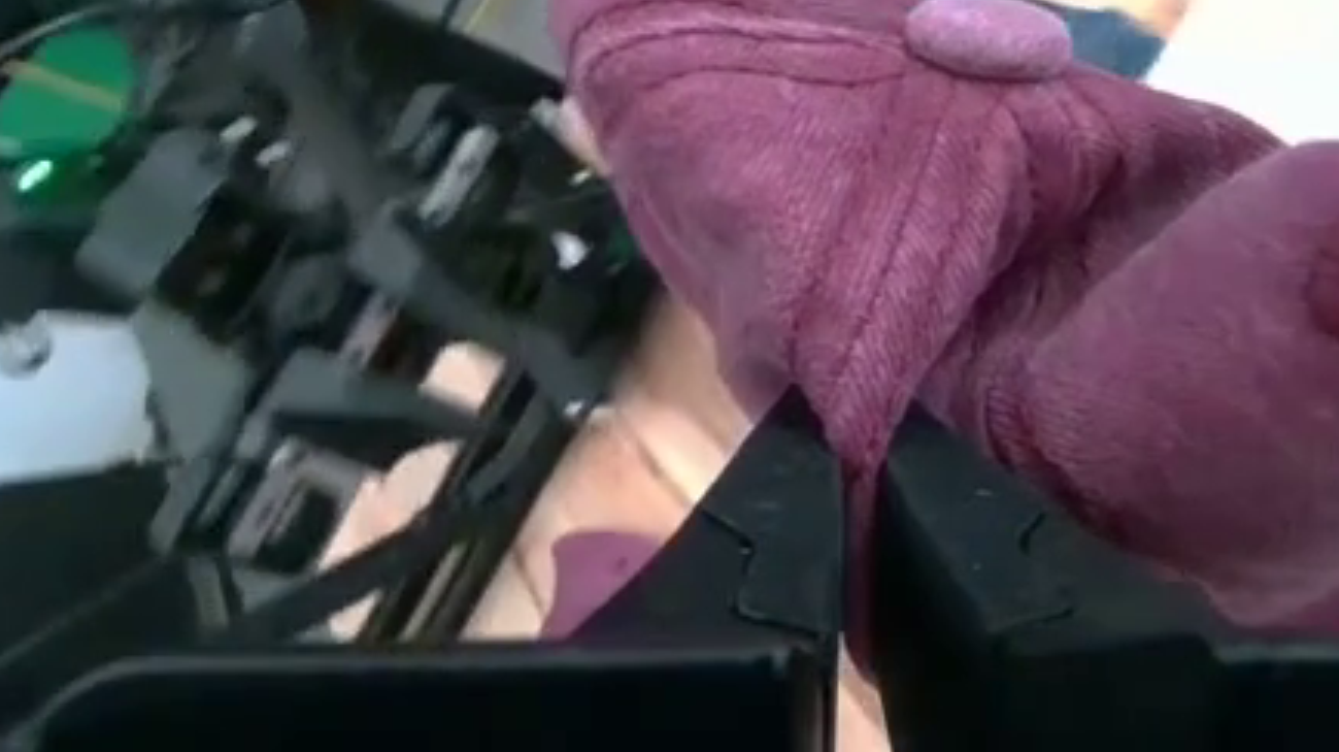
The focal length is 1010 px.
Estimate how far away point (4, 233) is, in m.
0.34
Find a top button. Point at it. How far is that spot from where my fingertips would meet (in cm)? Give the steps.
Where the fingertips would meet: at (856, 424), depth ≈ 10.9 cm
Top button: at (991, 35), depth ≈ 12.5 cm
Forward = object depth − fingertip depth = 12.5 − 10.9 = 1.6 cm
Right of the fingertips ≈ 1.8 cm
Down from the fingertips ≈ -4.6 cm
Straight-line distance = √(forward² + right² + down²) = √(1.6² + 1.8² + (-4.6)²) = 5.2 cm
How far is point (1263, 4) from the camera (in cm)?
24.7
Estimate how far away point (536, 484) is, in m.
0.62
